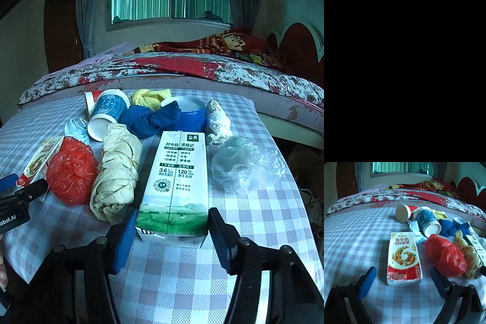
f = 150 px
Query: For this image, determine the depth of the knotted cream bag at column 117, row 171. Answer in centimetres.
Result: 13.2 cm
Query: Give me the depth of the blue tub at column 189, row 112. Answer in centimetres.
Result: 20.4 cm
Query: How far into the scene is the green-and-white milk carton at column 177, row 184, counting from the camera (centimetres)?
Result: 12.1 cm
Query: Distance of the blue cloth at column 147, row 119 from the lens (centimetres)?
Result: 21.5 cm
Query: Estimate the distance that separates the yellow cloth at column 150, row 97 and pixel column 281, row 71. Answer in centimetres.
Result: 125.9 cm
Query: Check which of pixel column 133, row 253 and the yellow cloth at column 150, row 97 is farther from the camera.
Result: the yellow cloth at column 150, row 97
